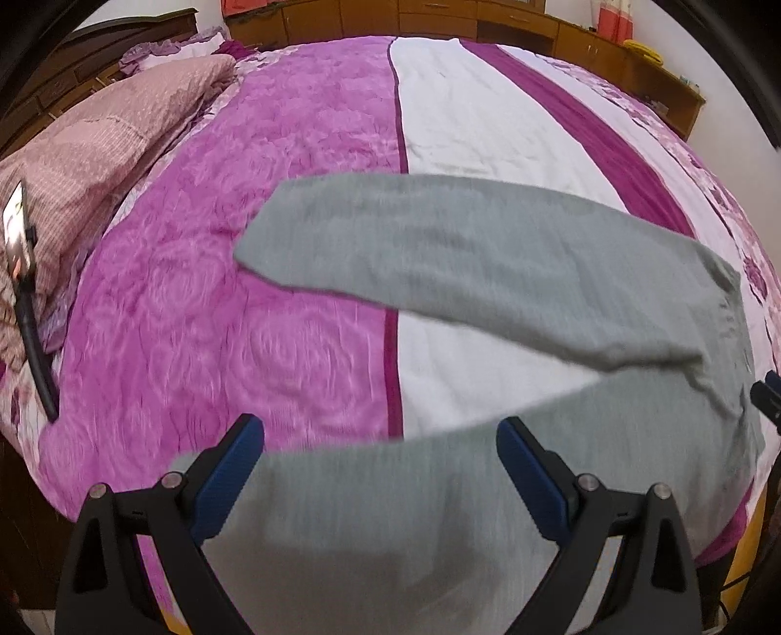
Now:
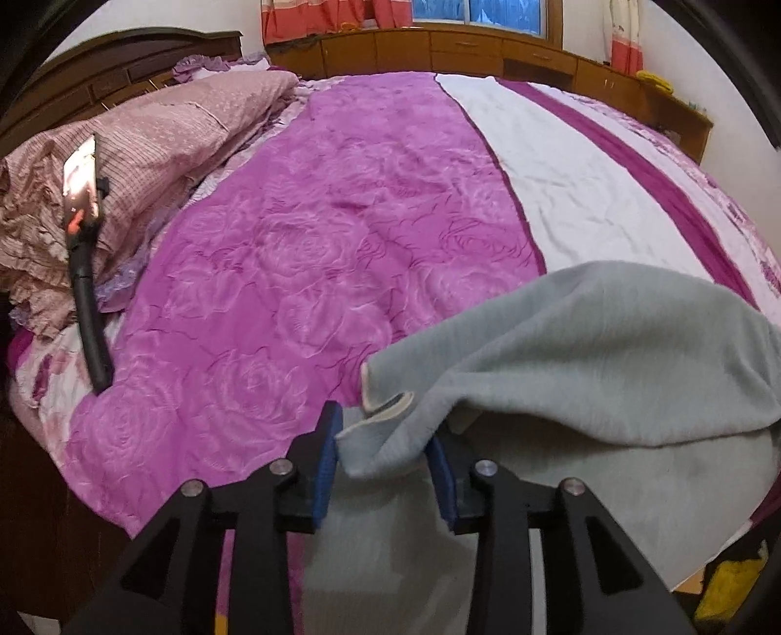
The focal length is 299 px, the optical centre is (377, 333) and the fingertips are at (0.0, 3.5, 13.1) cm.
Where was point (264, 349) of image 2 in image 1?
[139, 397]
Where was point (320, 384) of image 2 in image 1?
[173, 428]
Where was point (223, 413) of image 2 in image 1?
[115, 452]
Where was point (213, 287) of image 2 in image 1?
[113, 332]
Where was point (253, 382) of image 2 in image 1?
[134, 424]
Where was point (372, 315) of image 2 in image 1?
[209, 366]
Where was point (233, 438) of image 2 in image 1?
[122, 471]
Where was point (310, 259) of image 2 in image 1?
[178, 302]
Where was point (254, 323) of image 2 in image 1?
[135, 370]
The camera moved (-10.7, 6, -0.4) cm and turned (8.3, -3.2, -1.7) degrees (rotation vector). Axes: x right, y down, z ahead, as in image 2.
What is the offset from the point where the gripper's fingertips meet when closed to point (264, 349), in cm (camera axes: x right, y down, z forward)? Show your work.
Match in image 1: (139, 397)
Lens distortion: too large to triangulate
Depth ≈ 18.2 cm
Right of the camera ≈ -7.2 cm
Down from the camera ≈ 1.1 cm
From the fingertips = (right, down, depth) - fingertips = (-7.2, 1.1, 18.2) - (0.0, 3.5, 13.1) = (-7.2, -2.4, 5.1) cm
Between the fingers? no
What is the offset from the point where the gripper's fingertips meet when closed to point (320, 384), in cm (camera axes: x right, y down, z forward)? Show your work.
Match in image 1: (173, 428)
Lens distortion: too large to triangulate
Depth ≈ 16.7 cm
Right of the camera = (x - centre x) * depth / focal length = (320 - 377) * 16.7 / 299 = -3.2 cm
Down from the camera = (y - centre y) * depth / focal length = (384 - 333) * 16.7 / 299 = 2.8 cm
From the fingertips = (right, down, depth) - fingertips = (-3.2, 2.8, 16.7) - (0.0, 3.5, 13.1) = (-3.2, -0.7, 3.6) cm
Between the fingers? no
